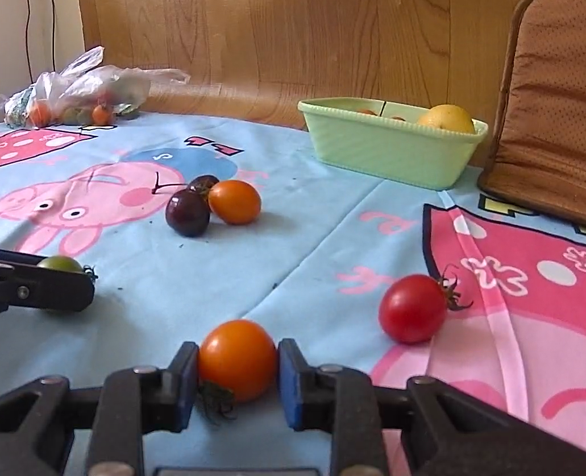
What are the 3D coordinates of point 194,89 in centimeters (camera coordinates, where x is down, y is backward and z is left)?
(-23.1, -61.5, 14.7)

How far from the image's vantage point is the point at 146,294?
20.2 centimetres

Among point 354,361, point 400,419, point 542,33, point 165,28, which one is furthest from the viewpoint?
point 165,28

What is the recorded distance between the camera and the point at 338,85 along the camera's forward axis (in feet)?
1.736

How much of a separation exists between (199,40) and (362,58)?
0.852 feet

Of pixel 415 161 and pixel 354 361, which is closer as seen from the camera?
pixel 354 361

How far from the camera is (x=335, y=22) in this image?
19.08 inches

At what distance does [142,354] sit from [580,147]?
1.539 ft

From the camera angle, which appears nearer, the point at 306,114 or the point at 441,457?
the point at 441,457

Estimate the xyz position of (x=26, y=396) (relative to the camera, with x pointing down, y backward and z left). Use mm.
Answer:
(33, -71, 55)

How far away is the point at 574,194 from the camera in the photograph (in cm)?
34.0

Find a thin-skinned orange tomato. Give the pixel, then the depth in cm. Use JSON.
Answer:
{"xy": [238, 360], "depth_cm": 12.9}

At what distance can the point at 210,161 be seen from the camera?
0.385 meters

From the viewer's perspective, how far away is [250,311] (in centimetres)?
19.3

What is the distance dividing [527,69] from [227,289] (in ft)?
1.338

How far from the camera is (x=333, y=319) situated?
18.9 centimetres

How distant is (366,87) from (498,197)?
0.818ft

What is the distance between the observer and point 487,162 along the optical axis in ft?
1.456
